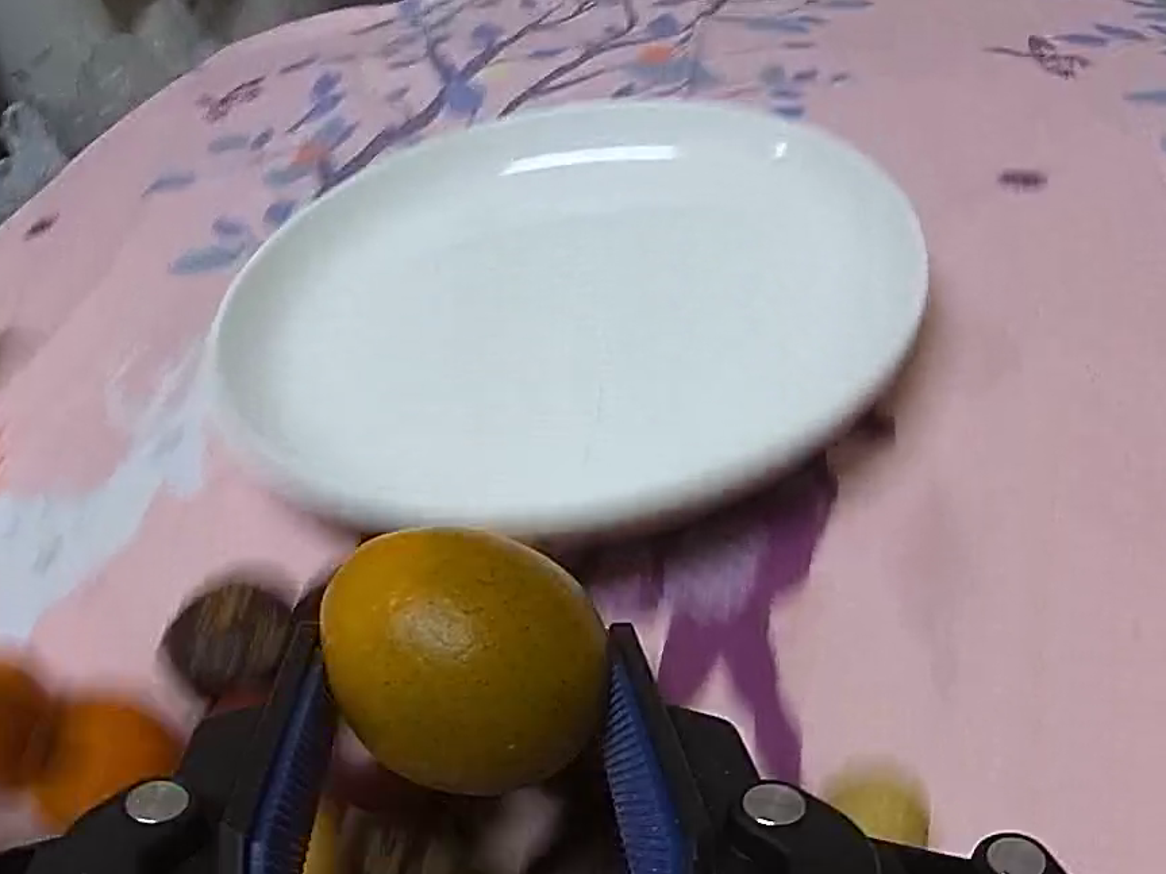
Depth check: which is nearer the camera, the plate or the smooth orange fruit located at (466, 653)? Answer in JSON.
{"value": "smooth orange fruit"}
How wide is the smooth orange fruit located at (466, 653) from the gripper's point of view? (Unit: centimeters) Round it. Answer in JSON.
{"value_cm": 4}
Distance between the smooth orange fruit located at (466, 653) and the plate located at (587, 318) please
(Unit: centimeters) Round it. Answer in JSON.
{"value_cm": 21}
